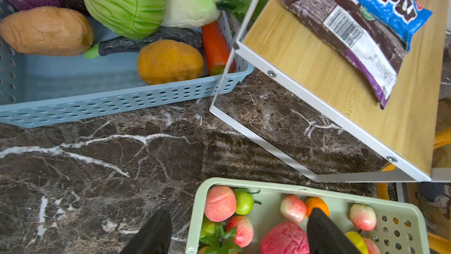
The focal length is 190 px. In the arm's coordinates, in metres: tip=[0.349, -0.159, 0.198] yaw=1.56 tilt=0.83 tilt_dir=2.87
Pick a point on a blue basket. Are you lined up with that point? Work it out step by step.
Blue basket: pixel (26, 90)
Spot straight below the gripper: (207, 202)
Gap right in the picture ≈ -0.223 m
Gap up in the picture ≈ 0.123 m
Picture right, in the arm's axes = (cos(yaw), sin(yaw)) = (cos(1.56), sin(1.56)) = (0.011, 1.000)
Picture up, in the arm's axes = (-sin(yaw), cos(yaw)) = (-1.000, 0.011)
Move = gap right × picture right + gap up × picture up = -0.223 × (0.011, 1.000) + 0.123 × (-1.000, 0.011) = (-0.125, -0.222) m
Goal = tip + move = (0.349, -0.159) + (-0.125, -0.222) = (0.224, -0.381) m
Length of the move = √((-0.125)² + (-0.222)²) = 0.255 m
Lined up (within 0.02 m)? 0.255 ≥ 0.02, so no
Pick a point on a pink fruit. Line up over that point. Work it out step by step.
Pink fruit: pixel (239, 221)
Spot straight below the gripper: (207, 202)
Gap right in the picture ≈ 0.046 m
Gap up in the picture ≈ -0.027 m
Picture right, in the arm's axes = (cos(yaw), sin(yaw)) = (cos(1.56), sin(1.56)) = (0.011, 1.000)
Picture up, in the arm's axes = (-sin(yaw), cos(yaw)) = (-1.000, 0.011)
Move = gap right × picture right + gap up × picture up = 0.046 × (0.011, 1.000) + (-0.027) × (-1.000, 0.011) = (0.028, 0.046) m
Goal = tip + move = (0.349, -0.159) + (0.028, 0.046) = (0.377, -0.113) m
Length of the move = √(0.028² + 0.046²) = 0.054 m
Lined up before the move (within 0.02 m)? 0.054 ≥ 0.02, so no
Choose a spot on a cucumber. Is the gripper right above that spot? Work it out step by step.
Cucumber: pixel (117, 45)
Spot straight below the gripper: (207, 202)
Gap right in the picture ≈ -0.124 m
Gap up in the picture ≈ 0.186 m
Picture right, in the arm's axes = (cos(yaw), sin(yaw)) = (cos(1.56), sin(1.56)) = (0.011, 1.000)
Picture up, in the arm's axes = (-sin(yaw), cos(yaw)) = (-1.000, 0.011)
Move = gap right × picture right + gap up × picture up = -0.124 × (0.011, 1.000) + 0.186 × (-1.000, 0.011) = (-0.187, -0.122) m
Goal = tip + move = (0.349, -0.159) + (-0.187, -0.122) = (0.162, -0.281) m
Length of the move = √((-0.187)² + (-0.122)²) = 0.223 m
Lined up (within 0.02 m)? 0.223 ≥ 0.02, so no
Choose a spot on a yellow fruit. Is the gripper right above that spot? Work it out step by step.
Yellow fruit: pixel (170, 60)
Spot straight below the gripper: (207, 202)
Gap right in the picture ≈ -0.050 m
Gap up in the picture ≈ 0.149 m
Picture right, in the arm's axes = (cos(yaw), sin(yaw)) = (cos(1.56), sin(1.56)) = (0.011, 1.000)
Picture up, in the arm's axes = (-sin(yaw), cos(yaw)) = (-1.000, 0.011)
Move = gap right × picture right + gap up × picture up = -0.050 × (0.011, 1.000) + 0.149 × (-1.000, 0.011) = (-0.150, -0.048) m
Goal = tip + move = (0.349, -0.159) + (-0.150, -0.048) = (0.199, -0.207) m
Length of the move = √((-0.150)² + (-0.048)²) = 0.157 m
Lined up (within 0.02 m)? 0.157 ≥ 0.02, so no
